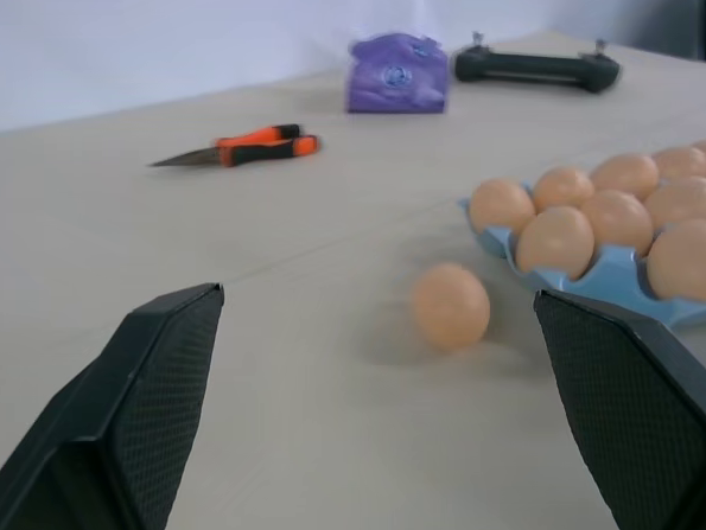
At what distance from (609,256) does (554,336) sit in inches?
7.25

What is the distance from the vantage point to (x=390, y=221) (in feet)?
1.160

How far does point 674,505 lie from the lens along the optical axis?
6.1 centimetres

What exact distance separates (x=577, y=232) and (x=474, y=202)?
0.220 feet

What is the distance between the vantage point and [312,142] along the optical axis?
458 millimetres

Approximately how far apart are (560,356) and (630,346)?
0.078 ft

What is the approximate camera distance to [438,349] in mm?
246

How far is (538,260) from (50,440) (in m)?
0.244

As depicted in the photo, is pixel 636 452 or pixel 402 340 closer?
pixel 636 452

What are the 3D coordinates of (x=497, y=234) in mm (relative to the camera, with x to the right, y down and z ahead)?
(85, -18, 277)

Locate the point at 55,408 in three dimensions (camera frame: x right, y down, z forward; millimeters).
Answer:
(-39, 19, 59)

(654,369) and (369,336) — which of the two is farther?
(369,336)

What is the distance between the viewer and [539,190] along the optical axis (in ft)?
0.987

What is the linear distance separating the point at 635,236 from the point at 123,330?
0.907ft

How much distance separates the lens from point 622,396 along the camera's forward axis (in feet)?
0.233

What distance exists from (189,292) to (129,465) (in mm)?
40

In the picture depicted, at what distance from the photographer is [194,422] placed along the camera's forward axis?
8.4 centimetres

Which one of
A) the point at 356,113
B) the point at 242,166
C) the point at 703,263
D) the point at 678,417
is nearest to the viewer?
the point at 678,417

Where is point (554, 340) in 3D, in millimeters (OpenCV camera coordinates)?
(41, 16, 96)

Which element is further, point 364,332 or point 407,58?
point 407,58

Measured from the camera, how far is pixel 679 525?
6.1cm

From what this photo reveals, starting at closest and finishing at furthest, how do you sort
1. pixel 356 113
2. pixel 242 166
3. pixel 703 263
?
pixel 703 263
pixel 242 166
pixel 356 113

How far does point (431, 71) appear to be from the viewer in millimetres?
547
